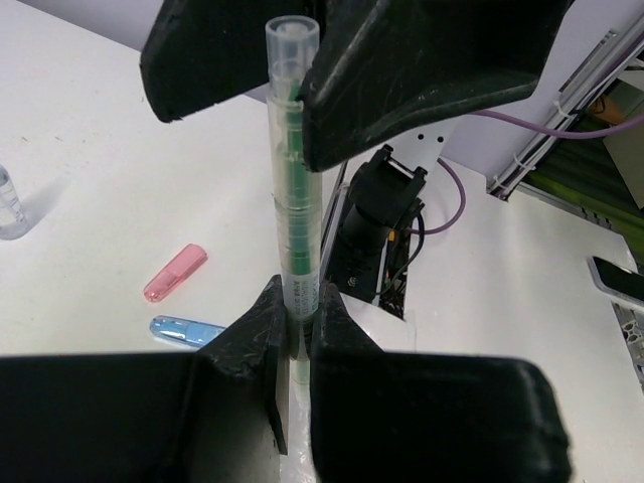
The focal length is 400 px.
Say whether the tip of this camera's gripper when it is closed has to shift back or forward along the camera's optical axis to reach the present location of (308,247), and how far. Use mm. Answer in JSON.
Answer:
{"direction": "back", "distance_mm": 59}

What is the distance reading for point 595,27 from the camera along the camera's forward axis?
1.849ft

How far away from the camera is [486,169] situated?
771 millimetres

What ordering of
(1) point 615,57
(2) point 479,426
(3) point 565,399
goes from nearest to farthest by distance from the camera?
1. (2) point 479,426
2. (3) point 565,399
3. (1) point 615,57

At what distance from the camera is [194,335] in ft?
1.30

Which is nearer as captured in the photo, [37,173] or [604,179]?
[37,173]

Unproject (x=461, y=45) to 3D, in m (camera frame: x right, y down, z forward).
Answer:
(0.031, -0.045, 0.089)

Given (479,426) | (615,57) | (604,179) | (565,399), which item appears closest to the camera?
(479,426)

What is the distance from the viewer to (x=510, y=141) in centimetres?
71.9

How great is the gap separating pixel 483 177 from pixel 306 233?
775mm

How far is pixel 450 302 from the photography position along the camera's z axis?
0.56 m

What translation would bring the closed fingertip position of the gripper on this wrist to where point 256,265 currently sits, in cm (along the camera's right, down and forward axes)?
(-7.5, 0.8, 33.9)

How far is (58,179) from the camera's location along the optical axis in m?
0.48

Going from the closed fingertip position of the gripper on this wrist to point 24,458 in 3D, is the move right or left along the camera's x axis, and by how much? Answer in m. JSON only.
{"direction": "left", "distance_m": 0.016}

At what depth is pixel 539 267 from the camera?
26.25 inches

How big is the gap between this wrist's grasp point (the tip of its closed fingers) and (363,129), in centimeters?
9.3

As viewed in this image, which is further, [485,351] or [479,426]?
[485,351]

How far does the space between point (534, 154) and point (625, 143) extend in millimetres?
3431

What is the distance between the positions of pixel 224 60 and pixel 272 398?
0.07m

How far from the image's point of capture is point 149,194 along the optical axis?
1.657 feet

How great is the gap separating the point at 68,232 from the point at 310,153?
0.47 metres

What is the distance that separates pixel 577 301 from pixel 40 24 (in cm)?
100.3

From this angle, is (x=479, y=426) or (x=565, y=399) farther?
(x=565, y=399)

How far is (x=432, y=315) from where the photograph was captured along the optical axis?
1.739 ft

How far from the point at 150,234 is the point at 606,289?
0.73m

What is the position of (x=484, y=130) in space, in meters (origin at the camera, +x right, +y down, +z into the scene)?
(0.296, -0.209, 0.715)

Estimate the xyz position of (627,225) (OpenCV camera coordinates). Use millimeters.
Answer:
(2115, -133, 2706)
